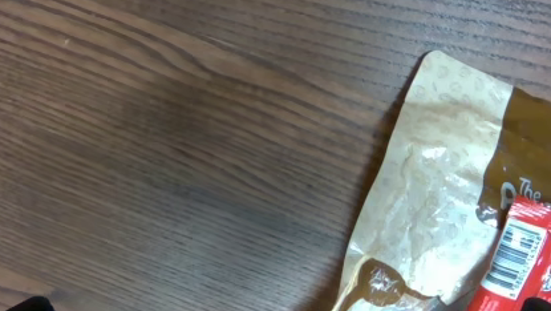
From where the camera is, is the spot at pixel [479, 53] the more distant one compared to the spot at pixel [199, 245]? No.
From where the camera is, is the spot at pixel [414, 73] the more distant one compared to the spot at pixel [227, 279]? No.
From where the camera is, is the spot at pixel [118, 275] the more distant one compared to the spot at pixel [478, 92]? Yes.
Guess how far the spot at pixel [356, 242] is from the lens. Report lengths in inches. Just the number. 8
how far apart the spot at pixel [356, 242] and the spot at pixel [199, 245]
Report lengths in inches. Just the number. 3
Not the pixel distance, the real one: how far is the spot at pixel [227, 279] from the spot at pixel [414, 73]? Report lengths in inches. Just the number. 6
